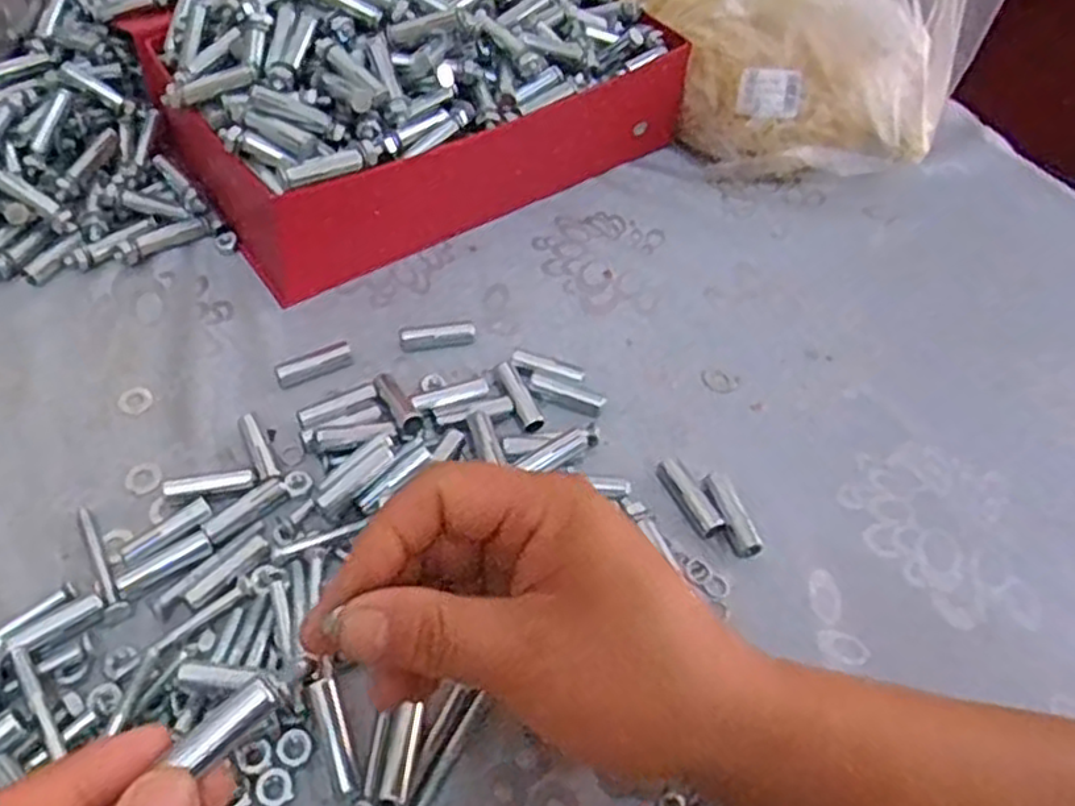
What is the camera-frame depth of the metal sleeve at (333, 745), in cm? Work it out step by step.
Edge pixels: (318, 676), (350, 801)
Real span across the line of sight ≈ 4.7 cm
Span in pixels = √((350 - 318)² + (801 - 676)²) = 129 px
Focal length ≈ 860 px
Distance from the camera = focal length × real span / span in pixels = 860 × 4.7 / 129 = 31.3 cm
